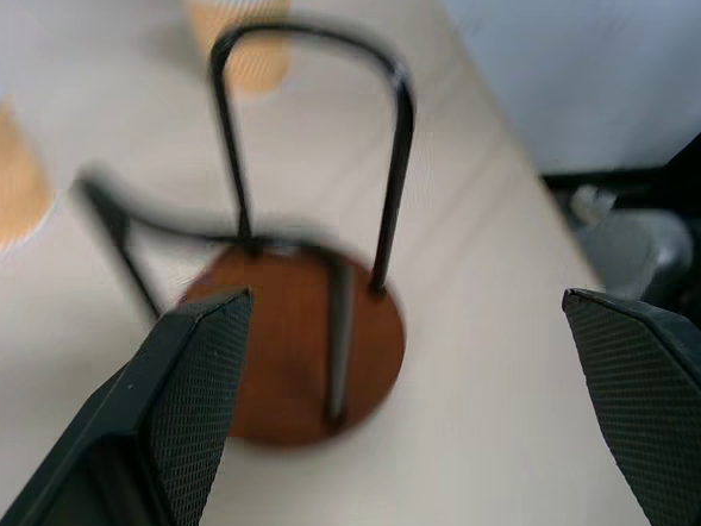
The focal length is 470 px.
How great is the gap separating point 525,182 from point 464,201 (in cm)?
4.5

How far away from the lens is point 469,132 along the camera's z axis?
1.029ft

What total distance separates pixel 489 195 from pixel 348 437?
165 mm

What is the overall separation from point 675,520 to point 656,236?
38.3 cm

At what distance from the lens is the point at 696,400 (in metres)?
0.062

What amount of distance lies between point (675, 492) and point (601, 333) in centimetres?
3.0

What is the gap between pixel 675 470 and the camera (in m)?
0.066

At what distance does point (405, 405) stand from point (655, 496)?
0.143m

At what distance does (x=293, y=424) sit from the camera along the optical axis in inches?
7.56

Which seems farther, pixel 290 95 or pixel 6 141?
pixel 290 95

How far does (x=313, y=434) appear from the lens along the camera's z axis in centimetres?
19.1

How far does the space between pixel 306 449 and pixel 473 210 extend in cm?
16.2

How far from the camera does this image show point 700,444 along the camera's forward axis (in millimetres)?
62

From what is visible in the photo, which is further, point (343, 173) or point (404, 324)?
point (343, 173)

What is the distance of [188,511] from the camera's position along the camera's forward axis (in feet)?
0.227

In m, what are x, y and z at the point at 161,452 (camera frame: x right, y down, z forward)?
(-0.025, 0.025, 0.062)

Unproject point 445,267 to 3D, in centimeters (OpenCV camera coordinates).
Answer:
(5.1, 0.2, 25.0)

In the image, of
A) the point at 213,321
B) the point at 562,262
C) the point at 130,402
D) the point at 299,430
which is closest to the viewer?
the point at 130,402

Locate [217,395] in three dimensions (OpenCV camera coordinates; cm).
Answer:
(-2.3, 2.3, 8.0)

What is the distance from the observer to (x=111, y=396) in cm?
6.2

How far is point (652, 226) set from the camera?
0.388 metres

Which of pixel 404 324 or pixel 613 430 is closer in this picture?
pixel 613 430

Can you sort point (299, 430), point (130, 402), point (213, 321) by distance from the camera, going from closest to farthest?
1. point (130, 402)
2. point (213, 321)
3. point (299, 430)
